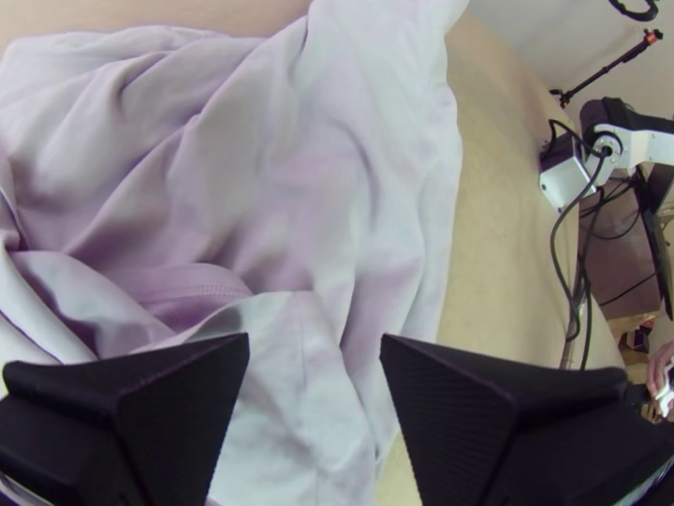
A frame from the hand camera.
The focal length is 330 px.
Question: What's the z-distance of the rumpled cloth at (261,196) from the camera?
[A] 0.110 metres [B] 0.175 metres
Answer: [B]

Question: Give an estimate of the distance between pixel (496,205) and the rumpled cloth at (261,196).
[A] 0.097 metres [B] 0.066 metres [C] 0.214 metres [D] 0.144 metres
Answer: [C]

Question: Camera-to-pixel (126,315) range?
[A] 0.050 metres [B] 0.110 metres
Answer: [B]

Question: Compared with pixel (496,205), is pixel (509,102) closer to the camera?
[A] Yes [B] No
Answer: [B]

